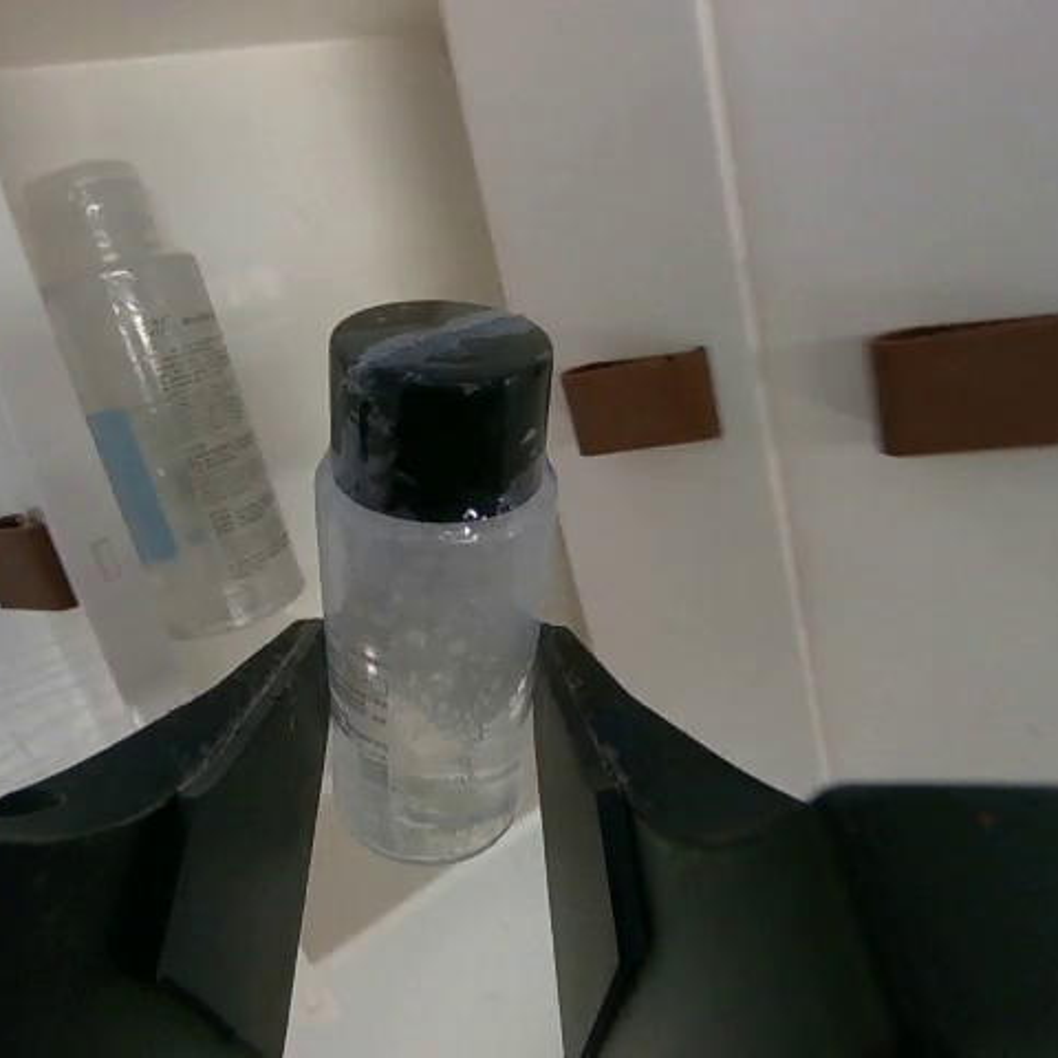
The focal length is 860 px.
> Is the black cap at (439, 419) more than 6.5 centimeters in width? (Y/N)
N
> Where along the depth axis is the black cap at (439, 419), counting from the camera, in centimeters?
I'd say 10.2 centimeters.
